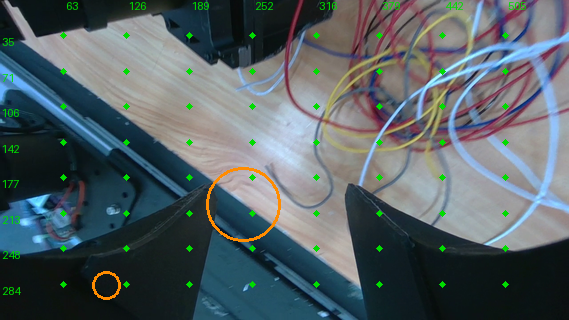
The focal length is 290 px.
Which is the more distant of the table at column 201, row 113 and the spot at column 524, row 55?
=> The table at column 201, row 113 is more distant.
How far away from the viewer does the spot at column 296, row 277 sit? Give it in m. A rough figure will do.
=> Looks like 0.25 meters.
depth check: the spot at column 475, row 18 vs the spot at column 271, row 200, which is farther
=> The spot at column 271, row 200 is deeper.
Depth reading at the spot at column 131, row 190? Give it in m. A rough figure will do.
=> Its depth is about 0.28 meters.
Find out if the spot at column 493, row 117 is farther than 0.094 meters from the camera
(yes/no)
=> Yes
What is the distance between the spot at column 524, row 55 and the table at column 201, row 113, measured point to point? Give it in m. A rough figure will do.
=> It's about 0.23 meters.
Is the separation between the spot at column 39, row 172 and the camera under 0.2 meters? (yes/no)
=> No
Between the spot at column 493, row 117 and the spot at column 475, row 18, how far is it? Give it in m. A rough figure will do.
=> Best guess: 0.06 meters.
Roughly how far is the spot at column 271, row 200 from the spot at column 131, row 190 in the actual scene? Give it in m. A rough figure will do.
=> They're about 0.14 meters apart.
